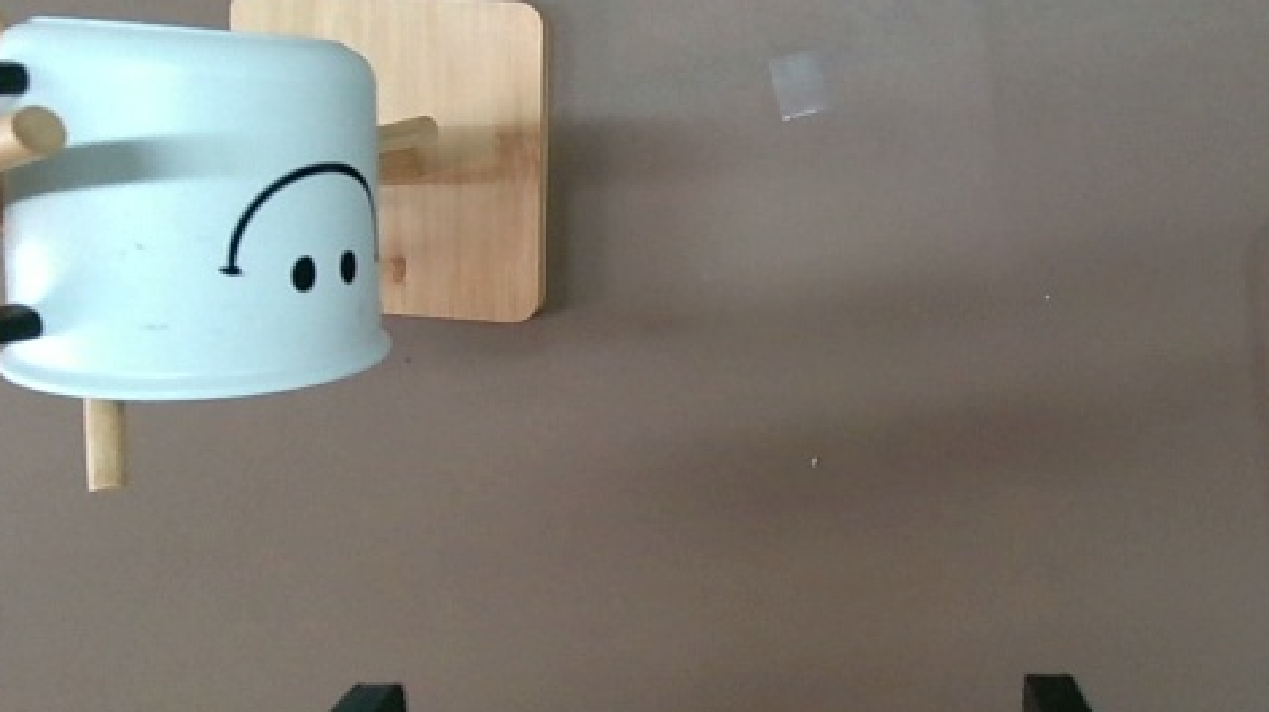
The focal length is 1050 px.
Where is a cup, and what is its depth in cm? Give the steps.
Pixel: (192, 251)
Edge pixels: (154, 25), (154, 398)
Size in pixels = 398 - 25 = 373 px
Physical size ≈ 8.4 cm
Distance from the camera = focal length × physical size / size in pixels = 1050 × 8.4 / 373 = 23.6 cm
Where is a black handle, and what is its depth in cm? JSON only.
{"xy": [12, 323], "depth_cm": 22.8}
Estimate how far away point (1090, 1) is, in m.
0.49
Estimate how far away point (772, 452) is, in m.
0.54
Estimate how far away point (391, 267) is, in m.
0.54
